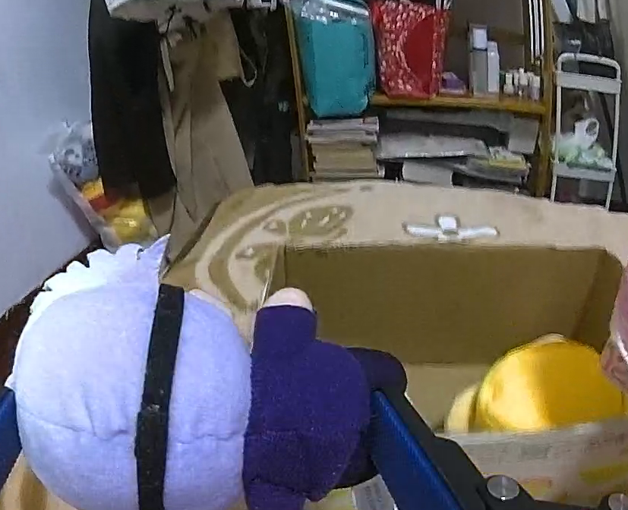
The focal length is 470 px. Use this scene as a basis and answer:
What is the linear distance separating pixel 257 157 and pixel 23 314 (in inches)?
30.28

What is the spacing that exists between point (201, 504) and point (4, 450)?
46mm

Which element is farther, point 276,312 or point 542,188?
point 542,188

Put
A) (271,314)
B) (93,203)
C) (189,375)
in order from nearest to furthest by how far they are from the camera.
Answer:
(189,375) < (271,314) < (93,203)

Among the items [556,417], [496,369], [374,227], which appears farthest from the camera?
[374,227]

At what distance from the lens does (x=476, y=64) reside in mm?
1149

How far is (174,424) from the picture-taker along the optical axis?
0.090 m

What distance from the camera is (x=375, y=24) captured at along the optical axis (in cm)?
107.5

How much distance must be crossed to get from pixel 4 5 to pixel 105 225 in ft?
2.136

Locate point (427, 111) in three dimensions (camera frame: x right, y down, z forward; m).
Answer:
(0.321, -0.379, 1.209)

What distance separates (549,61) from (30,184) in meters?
1.365

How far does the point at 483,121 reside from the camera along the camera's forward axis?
120.3 centimetres

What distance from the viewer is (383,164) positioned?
4.150 ft

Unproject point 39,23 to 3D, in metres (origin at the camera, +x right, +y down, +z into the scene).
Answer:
(-0.677, -0.624, 0.963)

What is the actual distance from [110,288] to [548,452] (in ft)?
0.653

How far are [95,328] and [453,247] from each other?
0.806 ft

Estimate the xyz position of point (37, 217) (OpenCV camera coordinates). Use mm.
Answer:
(-716, -104, 1071)

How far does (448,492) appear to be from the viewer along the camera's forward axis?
0.244 feet

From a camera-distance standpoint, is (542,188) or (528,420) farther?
(542,188)

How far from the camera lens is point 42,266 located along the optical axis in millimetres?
1111

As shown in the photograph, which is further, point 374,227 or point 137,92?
point 137,92

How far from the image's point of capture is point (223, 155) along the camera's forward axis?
1.188 metres

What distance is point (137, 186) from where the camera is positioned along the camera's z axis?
3.599 feet
